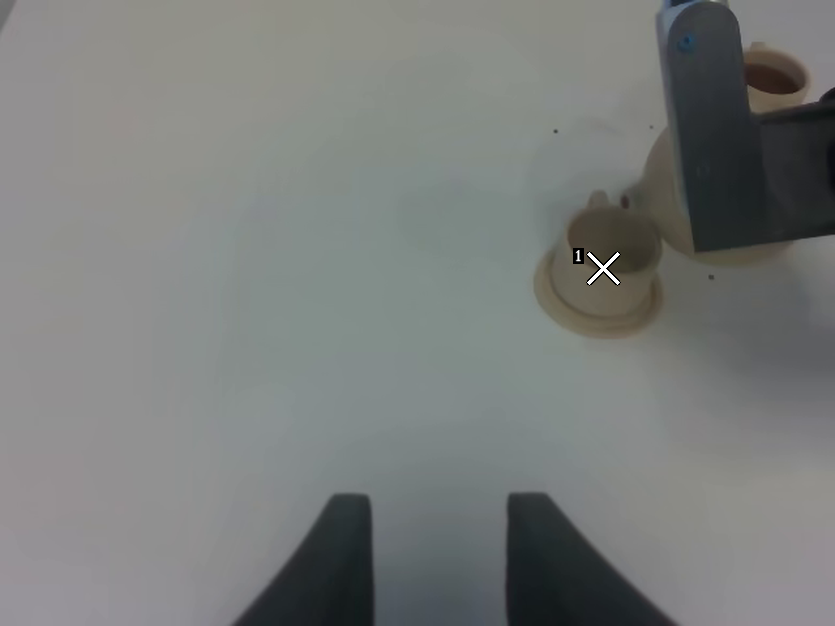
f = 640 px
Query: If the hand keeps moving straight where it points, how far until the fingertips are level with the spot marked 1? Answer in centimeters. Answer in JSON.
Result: {"estimate_cm": 28.2}
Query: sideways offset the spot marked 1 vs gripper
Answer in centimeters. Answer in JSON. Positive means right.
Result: {"right_cm": 11.5}
